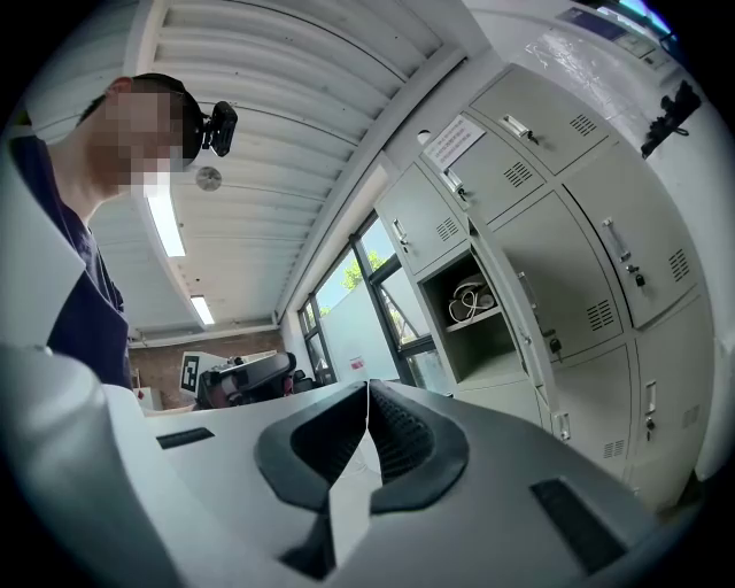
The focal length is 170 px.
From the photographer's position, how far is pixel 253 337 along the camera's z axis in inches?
148.56

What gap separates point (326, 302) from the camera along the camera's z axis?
298.7cm

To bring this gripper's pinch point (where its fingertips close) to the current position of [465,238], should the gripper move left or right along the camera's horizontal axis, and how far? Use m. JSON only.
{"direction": "right", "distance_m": 0.323}

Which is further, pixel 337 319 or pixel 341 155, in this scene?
pixel 337 319

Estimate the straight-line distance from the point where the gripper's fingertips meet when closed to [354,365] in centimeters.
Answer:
152.0

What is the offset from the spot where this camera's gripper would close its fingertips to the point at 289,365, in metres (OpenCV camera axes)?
(-0.090, 0.037, 0.090)

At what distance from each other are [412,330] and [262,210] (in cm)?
207.6

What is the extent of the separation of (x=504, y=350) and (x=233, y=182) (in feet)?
7.709

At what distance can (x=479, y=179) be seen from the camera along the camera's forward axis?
44.0 cm

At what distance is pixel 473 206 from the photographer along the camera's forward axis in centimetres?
47.1

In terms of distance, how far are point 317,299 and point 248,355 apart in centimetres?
233.0

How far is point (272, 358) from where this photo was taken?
19.2cm

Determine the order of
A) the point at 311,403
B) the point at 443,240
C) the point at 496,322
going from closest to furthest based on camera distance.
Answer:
the point at 311,403, the point at 443,240, the point at 496,322

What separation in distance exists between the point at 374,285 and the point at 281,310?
2.895m

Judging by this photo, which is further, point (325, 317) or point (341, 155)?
point (325, 317)

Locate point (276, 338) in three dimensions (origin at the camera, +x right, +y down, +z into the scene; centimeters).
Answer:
(-235.9, 115.1, 408.5)

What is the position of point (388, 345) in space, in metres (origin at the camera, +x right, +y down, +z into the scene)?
(0.212, 0.535, 1.748)

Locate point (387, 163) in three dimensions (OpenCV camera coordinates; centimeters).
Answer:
(16.5, -110.5, 127.3)

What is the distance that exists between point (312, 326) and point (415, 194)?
334.3 centimetres

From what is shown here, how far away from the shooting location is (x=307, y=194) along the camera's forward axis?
1.711 metres

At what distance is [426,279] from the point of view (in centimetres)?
65.2

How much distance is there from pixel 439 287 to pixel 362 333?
1634 millimetres

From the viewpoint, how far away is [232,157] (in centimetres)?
101.6

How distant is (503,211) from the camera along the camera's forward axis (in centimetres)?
40.6

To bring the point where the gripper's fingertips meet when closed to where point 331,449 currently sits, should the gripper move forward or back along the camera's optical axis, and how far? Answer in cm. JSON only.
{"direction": "back", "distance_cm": 3.8}

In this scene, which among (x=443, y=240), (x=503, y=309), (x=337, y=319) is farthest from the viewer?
(x=337, y=319)

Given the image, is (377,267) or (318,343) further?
(318,343)
